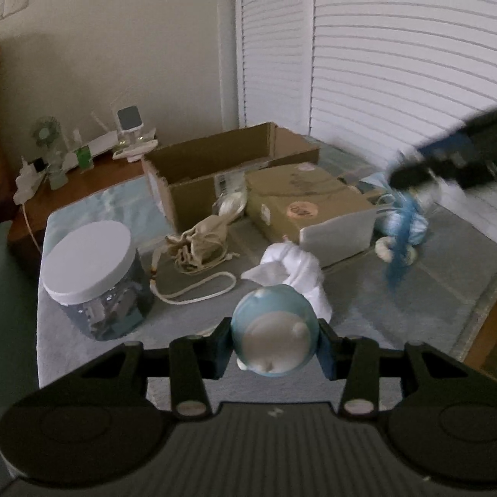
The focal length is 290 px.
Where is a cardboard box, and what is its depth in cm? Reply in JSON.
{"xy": [298, 202], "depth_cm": 27.4}
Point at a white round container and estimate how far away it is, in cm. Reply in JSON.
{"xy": [92, 273], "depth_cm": 19.6}
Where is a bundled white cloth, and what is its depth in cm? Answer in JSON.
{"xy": [285, 264], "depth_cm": 24.1}
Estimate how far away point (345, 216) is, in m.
0.263
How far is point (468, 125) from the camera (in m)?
0.178
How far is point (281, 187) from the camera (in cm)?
29.7
